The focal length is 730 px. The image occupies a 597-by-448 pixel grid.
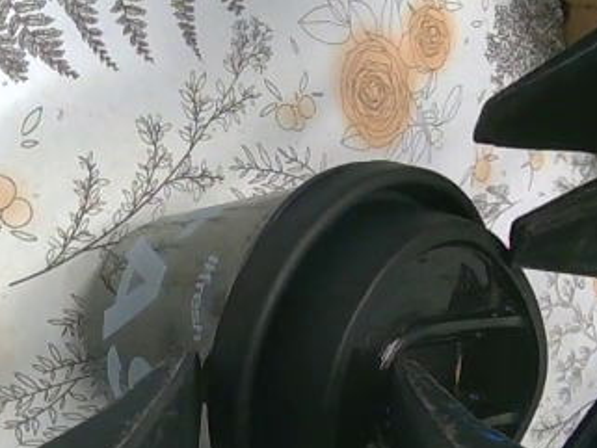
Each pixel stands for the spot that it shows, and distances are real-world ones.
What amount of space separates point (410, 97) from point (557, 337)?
171mm

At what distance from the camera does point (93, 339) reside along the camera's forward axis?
21.4 cm

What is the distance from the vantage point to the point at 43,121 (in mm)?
204

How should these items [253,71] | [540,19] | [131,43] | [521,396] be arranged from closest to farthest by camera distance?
[521,396]
[131,43]
[253,71]
[540,19]

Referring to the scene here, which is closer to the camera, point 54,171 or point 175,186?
point 54,171

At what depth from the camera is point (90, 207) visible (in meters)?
0.21

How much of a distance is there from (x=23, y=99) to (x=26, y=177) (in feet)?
0.07

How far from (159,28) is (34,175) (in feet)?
0.20

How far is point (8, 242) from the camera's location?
198 millimetres

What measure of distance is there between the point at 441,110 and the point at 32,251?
0.19 m

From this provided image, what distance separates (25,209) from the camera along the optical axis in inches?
7.90

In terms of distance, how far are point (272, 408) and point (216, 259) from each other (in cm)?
3.8

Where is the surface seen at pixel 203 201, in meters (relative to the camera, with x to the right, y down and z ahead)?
(-0.031, -0.007, 0.240)

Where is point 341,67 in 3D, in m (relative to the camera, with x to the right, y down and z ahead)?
(0.016, -0.058, 0.279)

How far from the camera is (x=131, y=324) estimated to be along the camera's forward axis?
0.602ft

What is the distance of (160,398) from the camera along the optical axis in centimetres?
11.3

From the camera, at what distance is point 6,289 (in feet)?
0.65

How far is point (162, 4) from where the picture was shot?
229 mm

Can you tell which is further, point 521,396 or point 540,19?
point 540,19

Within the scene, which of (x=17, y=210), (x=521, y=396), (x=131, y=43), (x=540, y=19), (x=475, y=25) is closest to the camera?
(x=521, y=396)

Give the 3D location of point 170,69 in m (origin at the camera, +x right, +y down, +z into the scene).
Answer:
(-0.040, -0.047, 0.230)

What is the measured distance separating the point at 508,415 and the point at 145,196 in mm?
124

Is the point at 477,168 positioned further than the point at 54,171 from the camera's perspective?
Yes
